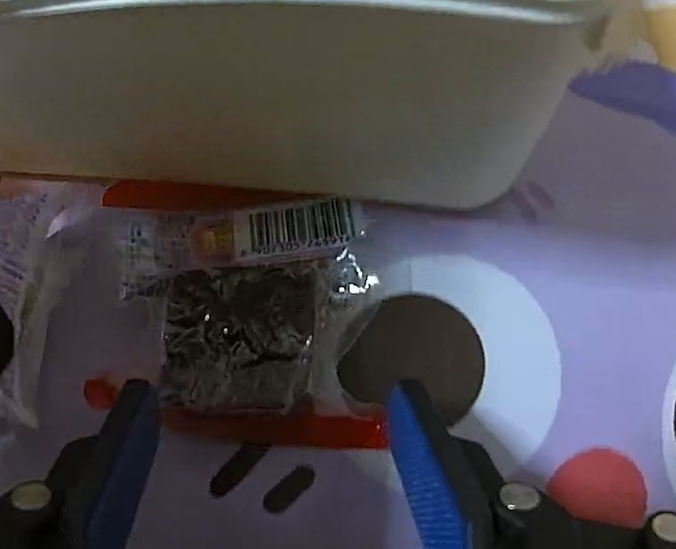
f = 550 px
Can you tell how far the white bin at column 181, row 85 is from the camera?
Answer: I'd estimate 4.5 in.
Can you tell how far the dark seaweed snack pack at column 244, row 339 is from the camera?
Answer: I'd estimate 5.9 in.
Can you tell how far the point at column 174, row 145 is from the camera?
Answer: I'd estimate 5.6 in.
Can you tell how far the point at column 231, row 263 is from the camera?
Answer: I'd estimate 6.3 in.
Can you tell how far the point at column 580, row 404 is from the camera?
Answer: I'd estimate 5.5 in.
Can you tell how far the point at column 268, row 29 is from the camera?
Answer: I'd estimate 3.6 in.
